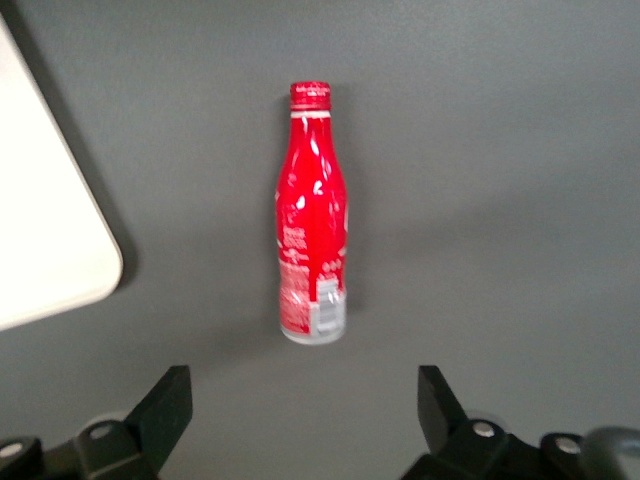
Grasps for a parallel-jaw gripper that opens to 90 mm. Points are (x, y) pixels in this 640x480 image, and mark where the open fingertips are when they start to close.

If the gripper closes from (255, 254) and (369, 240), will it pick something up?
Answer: Yes

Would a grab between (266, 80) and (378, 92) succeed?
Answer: No

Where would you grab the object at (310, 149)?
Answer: [[261, 216], [358, 214]]

